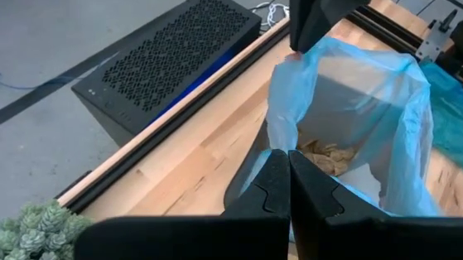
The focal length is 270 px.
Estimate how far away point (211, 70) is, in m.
0.855
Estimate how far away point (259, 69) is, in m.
0.614
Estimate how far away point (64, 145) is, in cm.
118.4
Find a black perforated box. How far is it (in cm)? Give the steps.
Location: (166, 57)
Edge pixels: (93, 115), (235, 1)
Span in pixels = √((235 - 93)² + (115 - 1)²) = 182 px
Real span ≈ 60.6 cm
Depth = focal length · real span / span in pixels = 270 · 60.6 / 182 = 89.9 cm
